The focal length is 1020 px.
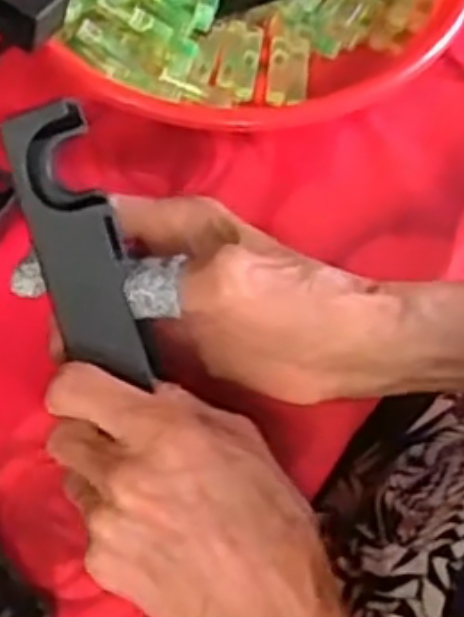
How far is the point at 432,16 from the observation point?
534 millimetres

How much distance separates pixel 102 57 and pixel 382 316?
0.660 feet

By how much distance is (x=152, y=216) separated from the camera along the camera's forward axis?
408 mm

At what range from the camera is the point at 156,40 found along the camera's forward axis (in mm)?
510

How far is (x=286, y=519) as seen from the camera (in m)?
0.368

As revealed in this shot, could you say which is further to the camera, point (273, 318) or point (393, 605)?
point (393, 605)

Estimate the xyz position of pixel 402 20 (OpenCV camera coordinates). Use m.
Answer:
(0.086, -0.148, 0.539)

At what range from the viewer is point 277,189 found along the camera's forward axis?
50.1cm

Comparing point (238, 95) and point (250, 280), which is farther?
point (238, 95)

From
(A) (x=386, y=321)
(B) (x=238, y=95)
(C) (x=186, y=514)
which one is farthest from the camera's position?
(B) (x=238, y=95)

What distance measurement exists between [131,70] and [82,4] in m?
0.043

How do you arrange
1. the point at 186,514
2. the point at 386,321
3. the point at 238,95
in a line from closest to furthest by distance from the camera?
the point at 186,514 → the point at 386,321 → the point at 238,95

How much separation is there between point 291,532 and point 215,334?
0.268 feet

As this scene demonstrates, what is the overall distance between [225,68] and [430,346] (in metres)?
0.196

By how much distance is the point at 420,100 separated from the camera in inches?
20.62

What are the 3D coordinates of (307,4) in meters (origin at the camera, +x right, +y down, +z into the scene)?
(0.038, -0.155, 0.533)

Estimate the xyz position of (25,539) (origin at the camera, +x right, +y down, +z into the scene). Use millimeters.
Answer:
(-87, 97, 422)

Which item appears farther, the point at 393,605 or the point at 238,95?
the point at 238,95

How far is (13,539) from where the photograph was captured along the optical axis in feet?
1.380

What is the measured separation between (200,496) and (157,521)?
1.8 centimetres

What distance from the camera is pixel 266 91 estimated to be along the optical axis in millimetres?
520

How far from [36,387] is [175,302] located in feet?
0.350

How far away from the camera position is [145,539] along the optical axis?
36.0 centimetres
